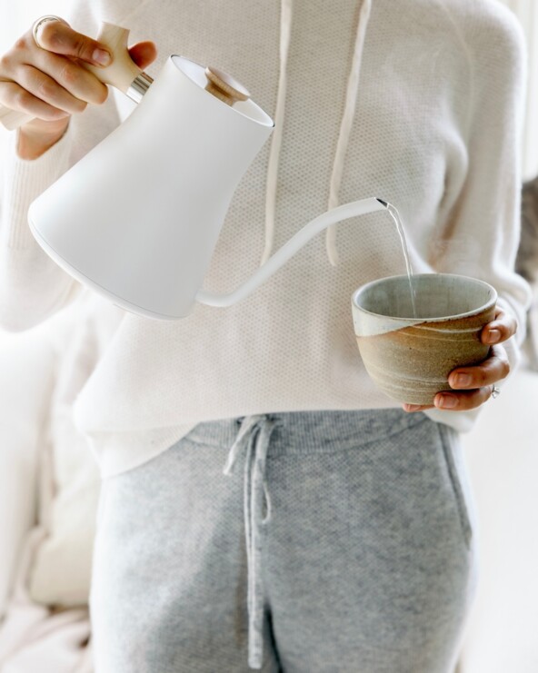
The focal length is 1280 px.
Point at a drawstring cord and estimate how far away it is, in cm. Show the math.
Position in the image: (253, 519)
Edges: (253, 417), (256, 668)
Apparent size = √((256 - 253)² + (668 - 417)²) = 251 px
Real size ≈ 22.1 cm
Distance from the camera = focal length × real size / apparent size = 1280 × 22.1 / 251 = 112.7 cm
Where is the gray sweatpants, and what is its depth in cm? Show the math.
Position in the image: (287, 549)
Edges: (94, 578), (470, 521)
Apparent size = √((470 - 94)² + (578 - 521)²) = 380 px
Real size ≈ 34.1 cm
Distance from the camera = focal length × real size / apparent size = 1280 × 34.1 / 380 = 114.9 cm
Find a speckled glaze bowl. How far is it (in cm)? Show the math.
Position in the image: (423, 335)
Edges: (363, 361), (495, 291)
Apparent size = √((495 - 363)² + (361 - 291)²) = 149 px
Real size ≈ 11.2 cm
Distance from the camera = focal length × real size / apparent size = 1280 × 11.2 / 149 = 96.2 cm
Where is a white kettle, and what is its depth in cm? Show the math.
Position in the image: (164, 193)
Edges: (88, 283), (246, 93)
Apparent size = √((246 - 88)² + (283 - 93)²) = 247 px
Real size ≈ 16.9 cm
Distance from the camera = focal length × real size / apparent size = 1280 × 16.9 / 247 = 87.6 cm
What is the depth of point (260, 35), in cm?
108.0
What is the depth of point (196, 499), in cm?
114.8
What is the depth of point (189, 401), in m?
1.13
